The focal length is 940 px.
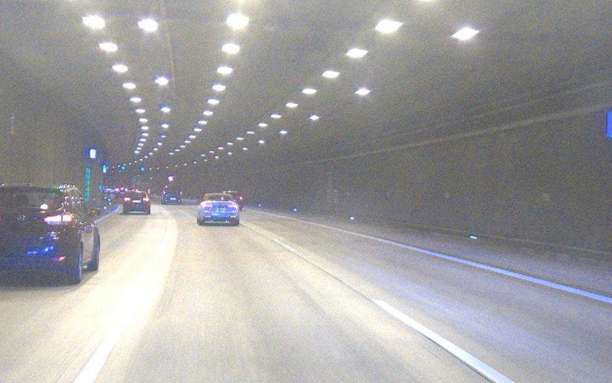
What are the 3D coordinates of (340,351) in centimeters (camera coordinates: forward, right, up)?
(918, 34, -148)

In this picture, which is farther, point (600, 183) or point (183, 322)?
point (600, 183)

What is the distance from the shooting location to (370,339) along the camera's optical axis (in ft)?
33.0

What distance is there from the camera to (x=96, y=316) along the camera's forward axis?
11.5 m

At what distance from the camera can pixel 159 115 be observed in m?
48.0

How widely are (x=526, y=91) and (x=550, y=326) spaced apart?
18562 millimetres

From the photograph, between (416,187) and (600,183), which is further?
(416,187)

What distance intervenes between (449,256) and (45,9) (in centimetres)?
1098

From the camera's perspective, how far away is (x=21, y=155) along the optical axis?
105ft

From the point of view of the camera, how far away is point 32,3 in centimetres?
1933

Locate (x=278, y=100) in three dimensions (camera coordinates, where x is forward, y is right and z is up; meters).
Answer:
(37.94, -1.14, 3.50)

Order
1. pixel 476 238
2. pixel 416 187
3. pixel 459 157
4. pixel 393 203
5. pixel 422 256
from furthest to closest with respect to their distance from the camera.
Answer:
pixel 393 203
pixel 416 187
pixel 459 157
pixel 476 238
pixel 422 256

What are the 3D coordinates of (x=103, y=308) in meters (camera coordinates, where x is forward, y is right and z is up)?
(12.33, -2.69, -1.47)

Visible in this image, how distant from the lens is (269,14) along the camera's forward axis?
19.7 m

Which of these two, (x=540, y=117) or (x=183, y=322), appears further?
(x=540, y=117)

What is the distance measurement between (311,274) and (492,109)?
15915mm

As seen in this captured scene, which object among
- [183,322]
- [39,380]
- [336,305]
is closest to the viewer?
[39,380]

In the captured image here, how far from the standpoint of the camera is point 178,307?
12.4 meters

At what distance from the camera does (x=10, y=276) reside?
13268 mm

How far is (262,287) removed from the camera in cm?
1517

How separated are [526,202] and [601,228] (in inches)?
208

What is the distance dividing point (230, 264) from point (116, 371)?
11.6 metres

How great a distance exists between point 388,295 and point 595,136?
1229 centimetres
